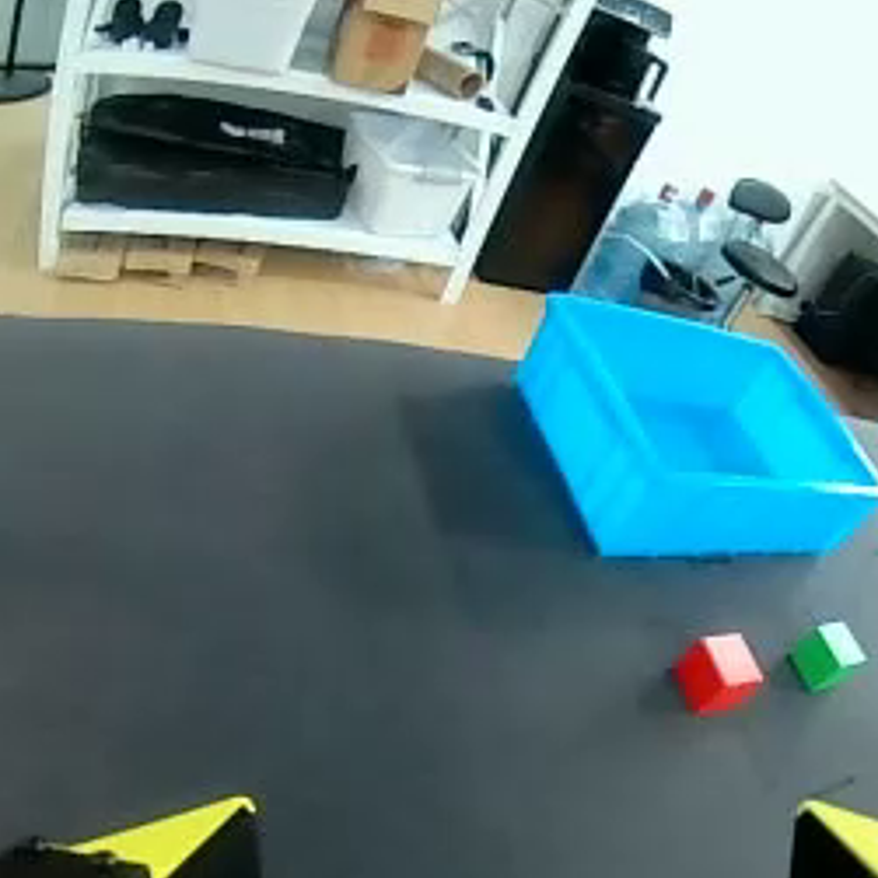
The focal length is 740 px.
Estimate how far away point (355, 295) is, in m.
1.838
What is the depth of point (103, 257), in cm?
147.8
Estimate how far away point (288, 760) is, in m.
0.259
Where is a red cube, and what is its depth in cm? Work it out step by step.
Pixel: (718, 673)
Endpoints: (679, 692), (754, 654)
Span in the image = sqrt((754 - 679)^2 + (692 - 654)^2) = 84 px
Actual span: about 4.4 cm
Depth = focal length * actual span / span in the image = 740 * 4.4 / 84 = 38.8 cm
